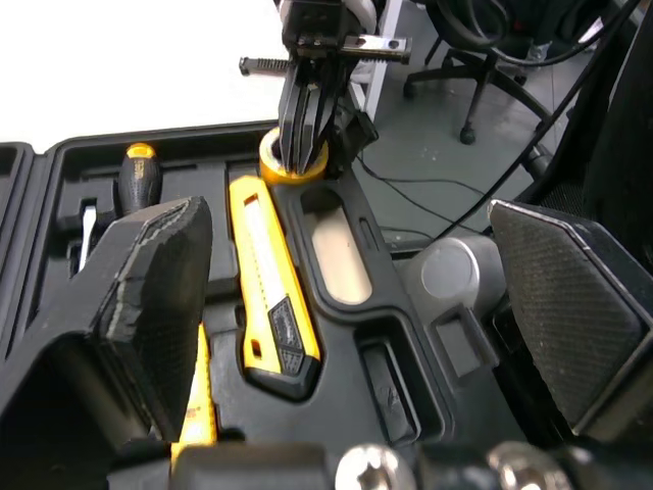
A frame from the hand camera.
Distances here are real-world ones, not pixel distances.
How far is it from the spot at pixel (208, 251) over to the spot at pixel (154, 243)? 3.0cm
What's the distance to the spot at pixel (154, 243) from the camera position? 6.5cm
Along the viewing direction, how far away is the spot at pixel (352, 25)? 23.7cm
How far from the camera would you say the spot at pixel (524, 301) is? 8.6cm
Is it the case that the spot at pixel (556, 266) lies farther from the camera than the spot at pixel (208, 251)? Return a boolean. False
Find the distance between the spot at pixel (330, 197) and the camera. 25.7cm
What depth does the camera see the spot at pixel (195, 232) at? 8.3cm
